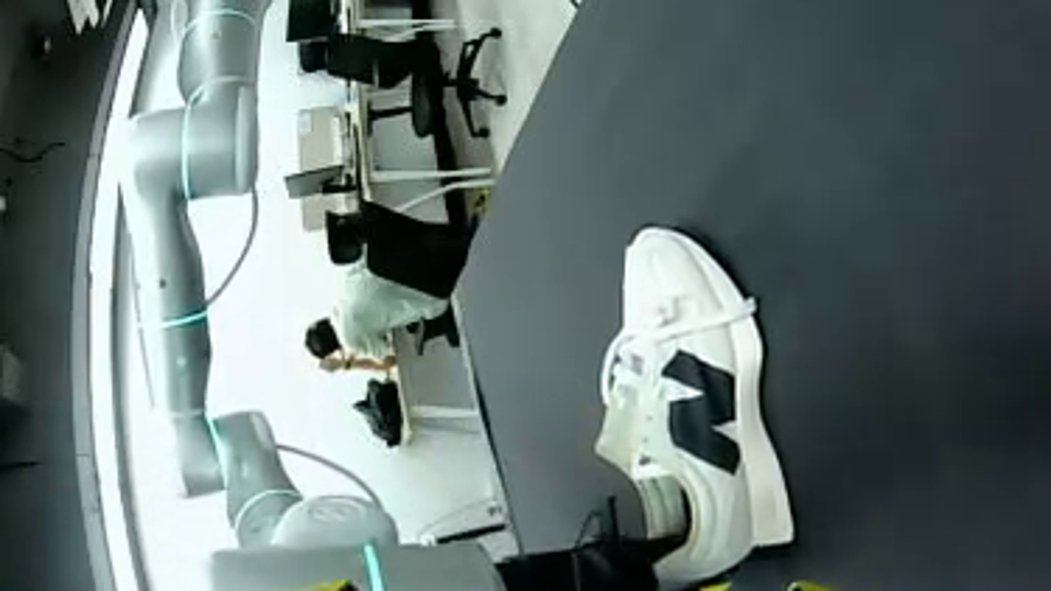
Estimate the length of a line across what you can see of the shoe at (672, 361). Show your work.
True size ≈ 28.5 cm
Edges: (650, 227), (709, 575)
Size in pixels = √((709 − 650)² + (575 − 227)²) = 353 px
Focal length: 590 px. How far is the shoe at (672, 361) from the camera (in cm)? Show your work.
Distance from the camera = focal length × true size / size in pixels = 590 × 28.5 / 353 = 47.6 cm
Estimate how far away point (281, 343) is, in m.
3.310
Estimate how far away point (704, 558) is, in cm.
43.2
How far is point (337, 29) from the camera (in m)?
3.843
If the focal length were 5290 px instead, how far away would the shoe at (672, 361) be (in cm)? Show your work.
Distance from the camera = focal length × true size / size in pixels = 5290 × 28.5 / 353 = 427.1 cm
